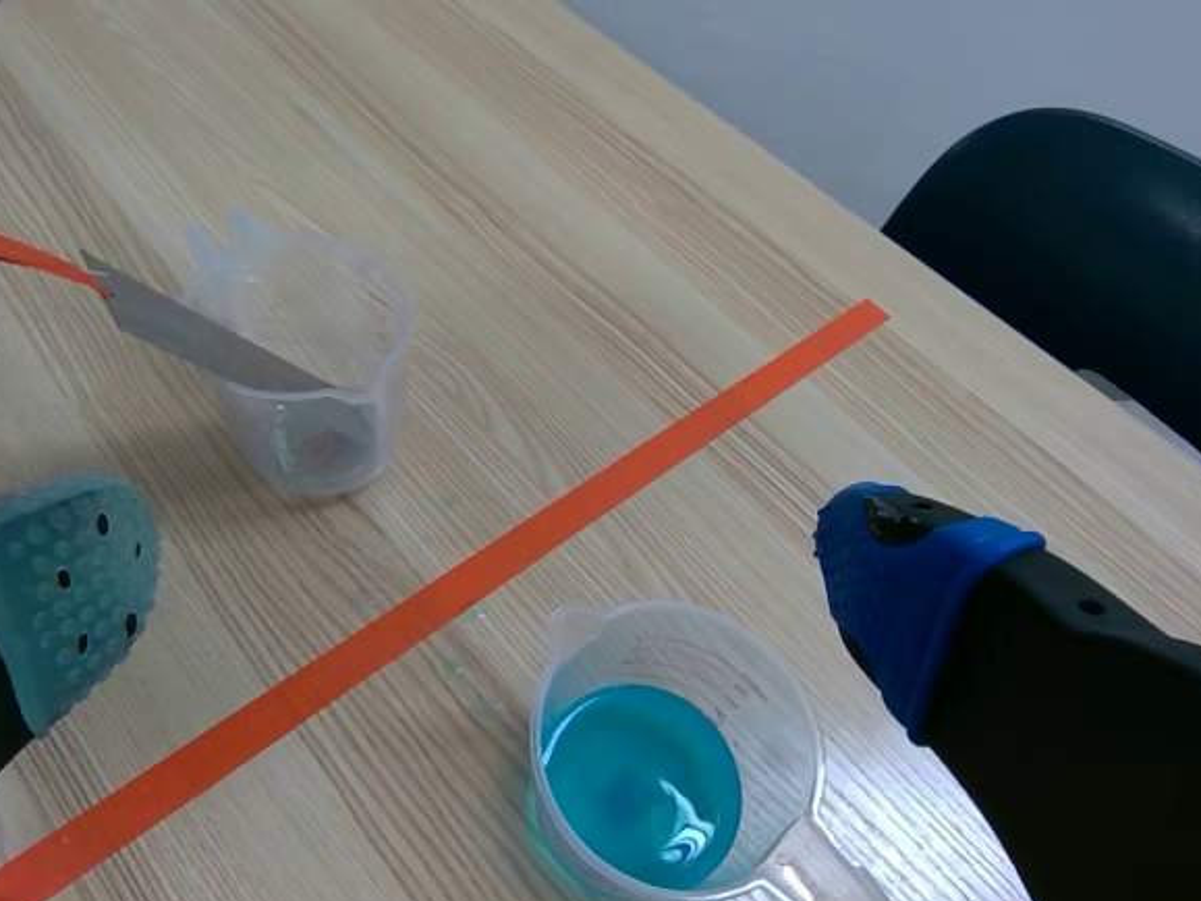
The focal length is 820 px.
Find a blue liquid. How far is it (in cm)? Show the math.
Position in the image: (637, 762)
Endpoints: (590, 696), (708, 874)
Apparent size = sqrt((708 - 590)**2 + (874 - 696)**2) = 214 px
Real size ~ 7.7 cm
Distance from the camera = focal length * real size / apparent size = 820 * 7.7 / 214 = 29.5 cm
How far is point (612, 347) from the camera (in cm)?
46.8
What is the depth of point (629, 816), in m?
0.308
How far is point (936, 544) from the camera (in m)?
0.089
